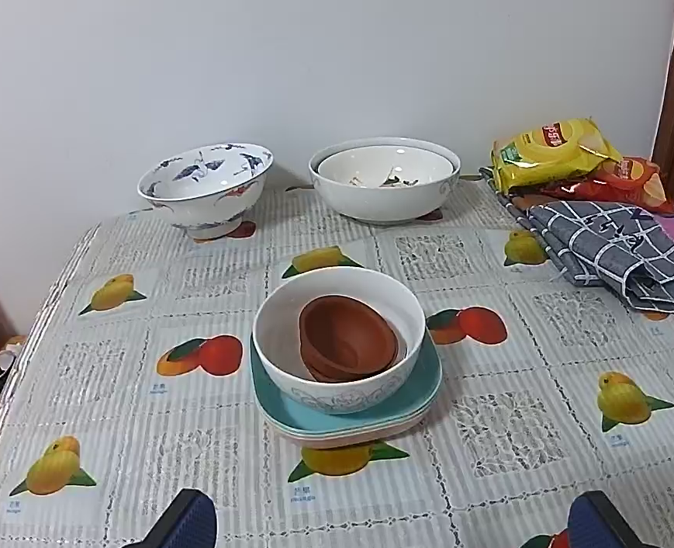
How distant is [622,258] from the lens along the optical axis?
1.366 feet

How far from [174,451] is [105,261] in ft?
1.142

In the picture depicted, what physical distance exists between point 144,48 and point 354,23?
0.293m

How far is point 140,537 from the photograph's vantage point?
0.275 meters

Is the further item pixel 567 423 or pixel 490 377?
pixel 490 377

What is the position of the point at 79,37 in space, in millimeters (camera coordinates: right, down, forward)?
(-378, -361, 564)

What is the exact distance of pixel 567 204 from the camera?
1.806 feet

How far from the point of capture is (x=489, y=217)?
2.011ft

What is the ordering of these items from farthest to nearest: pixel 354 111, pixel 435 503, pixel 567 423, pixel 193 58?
pixel 354 111, pixel 193 58, pixel 567 423, pixel 435 503

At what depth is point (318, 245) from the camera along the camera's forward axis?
1.862ft

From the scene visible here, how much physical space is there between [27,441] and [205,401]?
0.595 feet

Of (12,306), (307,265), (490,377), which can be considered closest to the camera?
(490,377)

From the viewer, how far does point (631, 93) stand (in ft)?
2.221

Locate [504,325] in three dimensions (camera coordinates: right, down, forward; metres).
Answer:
(0.159, 0.046, 0.433)

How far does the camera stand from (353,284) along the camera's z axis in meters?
0.383

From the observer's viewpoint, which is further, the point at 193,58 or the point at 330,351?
the point at 193,58

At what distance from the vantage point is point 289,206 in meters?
0.665

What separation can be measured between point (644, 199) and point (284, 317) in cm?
53.3

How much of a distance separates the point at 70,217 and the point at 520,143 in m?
0.704

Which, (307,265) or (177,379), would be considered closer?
(177,379)

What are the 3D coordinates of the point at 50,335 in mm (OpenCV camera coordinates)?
(-329, 53, 472)

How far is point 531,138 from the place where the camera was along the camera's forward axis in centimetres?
63.8

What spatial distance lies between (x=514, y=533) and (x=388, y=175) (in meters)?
0.527
